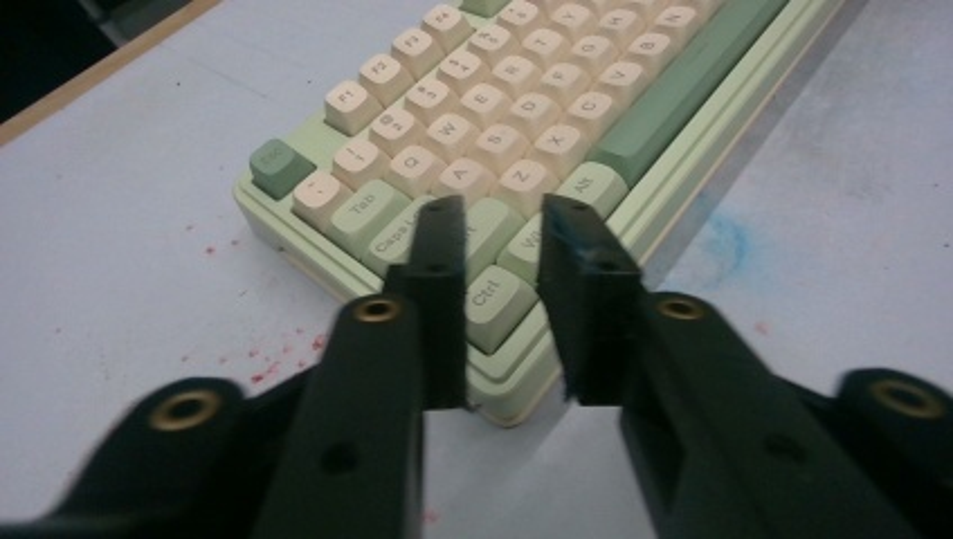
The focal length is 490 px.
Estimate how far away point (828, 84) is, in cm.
18.7
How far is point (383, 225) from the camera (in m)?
0.161
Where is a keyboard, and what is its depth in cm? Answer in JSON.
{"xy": [587, 99], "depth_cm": 17.0}
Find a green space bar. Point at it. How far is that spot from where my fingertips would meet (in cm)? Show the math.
Where the fingertips would meet: at (498, 249), depth: about 10.8 cm
Green space bar: at (650, 124), depth: about 15.8 cm
Ahead = object depth - fingertip depth = 15.8 - 10.8 = 5.0 cm
Right of the fingertips: about 5.2 cm
Down from the fingertips: about -4.3 cm
Distance = sqrt(ahead^2 + right^2 + down^2) = sqrt(5.0^2 + 5.2^2 + (-4.3)^2) = 8.4 cm
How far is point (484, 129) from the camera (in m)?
0.178
